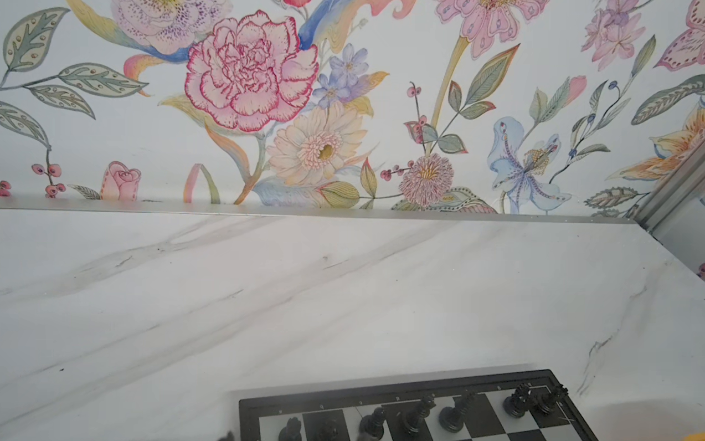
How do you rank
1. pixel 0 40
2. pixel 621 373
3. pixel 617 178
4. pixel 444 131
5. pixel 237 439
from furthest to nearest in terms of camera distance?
pixel 617 178
pixel 444 131
pixel 621 373
pixel 0 40
pixel 237 439

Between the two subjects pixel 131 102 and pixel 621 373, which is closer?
pixel 131 102

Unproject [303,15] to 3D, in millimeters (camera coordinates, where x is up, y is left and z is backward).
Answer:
(216, 60, -435)

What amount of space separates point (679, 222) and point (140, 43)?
903 millimetres

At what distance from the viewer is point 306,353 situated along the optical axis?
1.202ft

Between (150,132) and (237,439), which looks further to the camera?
(150,132)

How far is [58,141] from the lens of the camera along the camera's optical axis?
41.6 centimetres

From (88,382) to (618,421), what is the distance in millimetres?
511

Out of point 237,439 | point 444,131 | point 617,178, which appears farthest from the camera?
point 617,178

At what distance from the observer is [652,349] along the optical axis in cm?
50.8

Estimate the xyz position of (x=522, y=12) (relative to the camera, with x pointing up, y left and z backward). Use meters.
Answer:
(0.237, -0.202, -0.514)

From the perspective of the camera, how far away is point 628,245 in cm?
68.7

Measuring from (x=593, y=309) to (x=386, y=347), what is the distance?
0.310 meters

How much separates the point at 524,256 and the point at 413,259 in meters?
0.183

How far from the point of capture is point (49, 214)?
40.3 centimetres

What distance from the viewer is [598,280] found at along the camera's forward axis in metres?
0.593

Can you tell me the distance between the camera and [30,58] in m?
0.362

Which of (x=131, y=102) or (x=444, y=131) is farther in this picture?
(x=444, y=131)

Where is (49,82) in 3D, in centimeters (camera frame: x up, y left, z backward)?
(14.5, 33.9, -38.0)

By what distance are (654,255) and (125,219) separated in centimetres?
80.6

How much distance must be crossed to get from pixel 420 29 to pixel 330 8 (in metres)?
0.117

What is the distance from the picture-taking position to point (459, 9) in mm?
489

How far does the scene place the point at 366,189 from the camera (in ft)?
1.966
